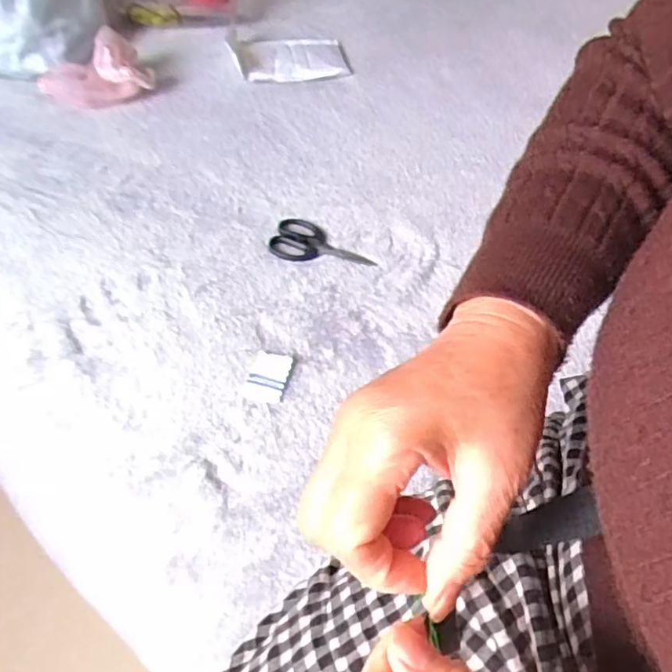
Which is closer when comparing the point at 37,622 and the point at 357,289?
the point at 357,289

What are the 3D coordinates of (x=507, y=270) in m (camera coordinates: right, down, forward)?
(0.075, -0.028, 0.263)

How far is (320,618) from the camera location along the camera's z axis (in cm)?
34.8

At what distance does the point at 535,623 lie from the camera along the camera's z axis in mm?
294

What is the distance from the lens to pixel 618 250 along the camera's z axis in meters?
0.270

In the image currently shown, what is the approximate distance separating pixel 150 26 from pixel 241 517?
842mm

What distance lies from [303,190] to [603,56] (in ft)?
1.498

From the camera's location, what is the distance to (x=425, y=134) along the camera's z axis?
0.794 metres

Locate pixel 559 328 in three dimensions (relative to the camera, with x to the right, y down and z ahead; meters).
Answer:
(0.093, -0.003, 0.250)

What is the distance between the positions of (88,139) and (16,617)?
2.355ft

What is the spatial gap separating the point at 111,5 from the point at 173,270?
0.575 m

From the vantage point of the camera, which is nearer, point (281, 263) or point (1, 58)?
point (281, 263)

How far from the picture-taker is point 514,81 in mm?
856

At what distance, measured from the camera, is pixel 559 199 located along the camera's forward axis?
0.277 metres

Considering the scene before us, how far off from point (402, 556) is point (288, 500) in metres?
0.251

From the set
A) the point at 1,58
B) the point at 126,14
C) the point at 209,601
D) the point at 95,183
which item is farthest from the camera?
the point at 126,14

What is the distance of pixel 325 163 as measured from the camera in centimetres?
76.8

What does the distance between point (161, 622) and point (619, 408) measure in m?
0.362

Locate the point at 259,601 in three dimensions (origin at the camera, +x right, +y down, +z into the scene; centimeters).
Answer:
(-5.4, 18.6, 42.6)

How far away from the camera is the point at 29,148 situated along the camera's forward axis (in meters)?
0.758

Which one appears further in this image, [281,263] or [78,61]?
[78,61]

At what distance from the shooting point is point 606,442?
21.8 cm

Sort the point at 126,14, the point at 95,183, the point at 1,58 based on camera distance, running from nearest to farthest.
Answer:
the point at 95,183, the point at 1,58, the point at 126,14
